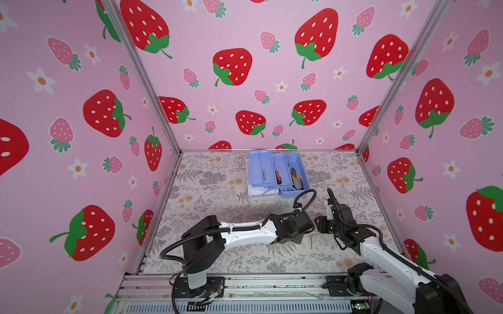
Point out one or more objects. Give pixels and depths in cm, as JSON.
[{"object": "orange screwdriver long", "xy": [278, 176], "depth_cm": 100.2}, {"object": "orange handled pliers", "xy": [295, 175], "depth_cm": 109.1}, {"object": "aluminium base rail", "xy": [146, 294], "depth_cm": 74.3}]
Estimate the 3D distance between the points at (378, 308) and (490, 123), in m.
0.696
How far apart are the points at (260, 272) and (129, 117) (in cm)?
86.0
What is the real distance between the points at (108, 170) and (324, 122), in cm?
105.9
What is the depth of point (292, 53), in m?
0.843
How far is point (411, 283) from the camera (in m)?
0.452
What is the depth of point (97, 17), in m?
0.664
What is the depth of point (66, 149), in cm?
55.3
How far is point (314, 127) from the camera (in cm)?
114.9
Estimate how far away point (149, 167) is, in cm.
96.5
